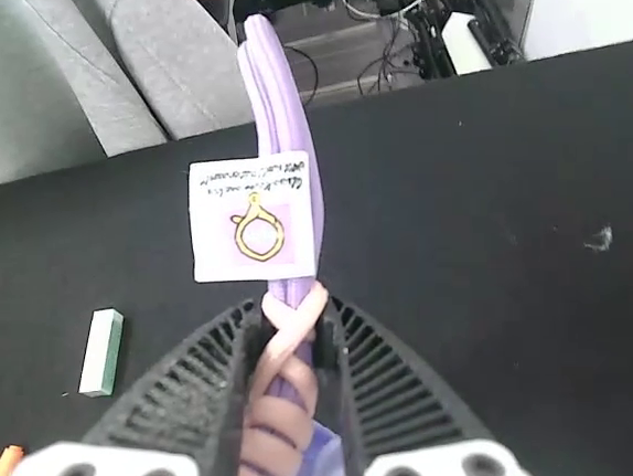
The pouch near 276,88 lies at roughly 136 millimeters from the camera.
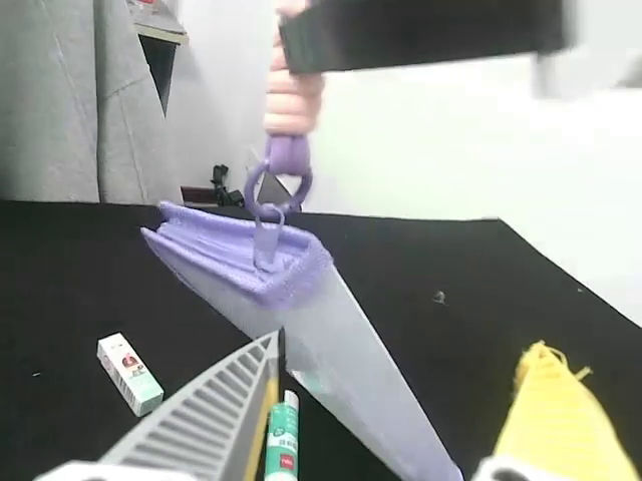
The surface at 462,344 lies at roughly 451 millimeters from the camera.
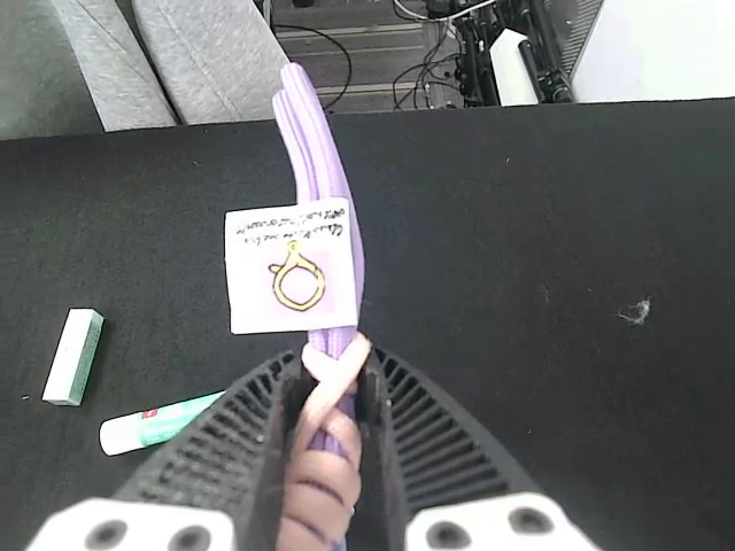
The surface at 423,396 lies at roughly 115 millimeters from the camera.
